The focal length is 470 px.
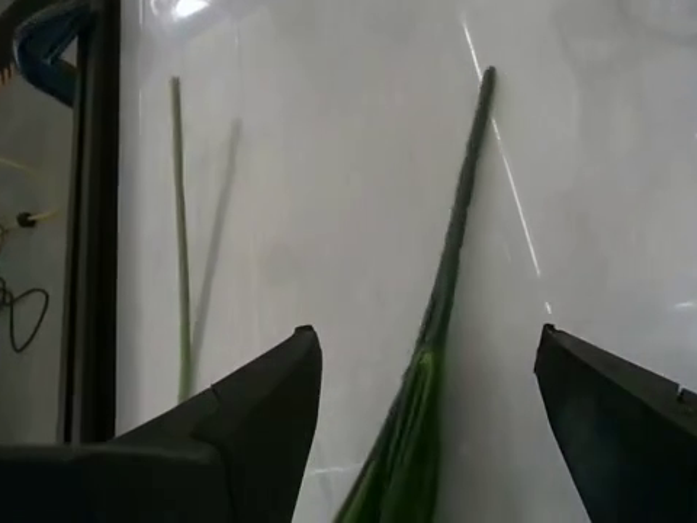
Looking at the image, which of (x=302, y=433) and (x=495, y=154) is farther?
(x=495, y=154)

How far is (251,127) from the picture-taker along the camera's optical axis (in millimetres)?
251

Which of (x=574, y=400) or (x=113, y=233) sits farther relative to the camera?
(x=113, y=233)

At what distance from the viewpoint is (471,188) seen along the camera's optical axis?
175 millimetres

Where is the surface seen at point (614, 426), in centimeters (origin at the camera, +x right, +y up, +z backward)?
(4.3, -2.7, -7.2)

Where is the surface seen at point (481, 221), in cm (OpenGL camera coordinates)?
(4.9, 1.5, -17.0)

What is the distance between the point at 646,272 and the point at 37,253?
239.5 centimetres

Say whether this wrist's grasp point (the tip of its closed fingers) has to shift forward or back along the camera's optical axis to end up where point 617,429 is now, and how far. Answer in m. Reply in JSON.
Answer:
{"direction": "back", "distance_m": 0.037}

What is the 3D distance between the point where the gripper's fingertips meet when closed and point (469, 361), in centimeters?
5.9

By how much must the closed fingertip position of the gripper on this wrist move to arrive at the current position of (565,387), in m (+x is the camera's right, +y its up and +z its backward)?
(0.023, -0.004, 0.020)

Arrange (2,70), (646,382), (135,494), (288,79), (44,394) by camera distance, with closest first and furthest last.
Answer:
(135,494)
(646,382)
(288,79)
(44,394)
(2,70)

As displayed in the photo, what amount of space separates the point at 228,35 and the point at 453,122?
164mm

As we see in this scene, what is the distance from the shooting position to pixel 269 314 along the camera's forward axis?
8.41 inches

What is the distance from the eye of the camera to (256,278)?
223mm

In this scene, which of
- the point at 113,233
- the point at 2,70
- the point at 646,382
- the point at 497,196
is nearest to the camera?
the point at 646,382

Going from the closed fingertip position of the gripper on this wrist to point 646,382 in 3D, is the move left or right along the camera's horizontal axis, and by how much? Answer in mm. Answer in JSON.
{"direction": "right", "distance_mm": 29}

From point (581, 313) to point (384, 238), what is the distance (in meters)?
0.08

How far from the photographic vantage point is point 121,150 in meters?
0.31

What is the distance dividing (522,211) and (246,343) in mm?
132

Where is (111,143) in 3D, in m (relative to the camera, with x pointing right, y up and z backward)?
(-0.149, 0.075, -0.310)

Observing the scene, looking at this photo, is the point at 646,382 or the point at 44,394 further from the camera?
the point at 44,394

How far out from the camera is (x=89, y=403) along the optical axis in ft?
0.82

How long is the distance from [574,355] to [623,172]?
0.09m

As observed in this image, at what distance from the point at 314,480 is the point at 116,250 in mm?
184

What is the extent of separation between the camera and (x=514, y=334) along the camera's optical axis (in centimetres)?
15.4

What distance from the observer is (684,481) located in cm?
5.7

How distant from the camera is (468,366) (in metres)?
0.16
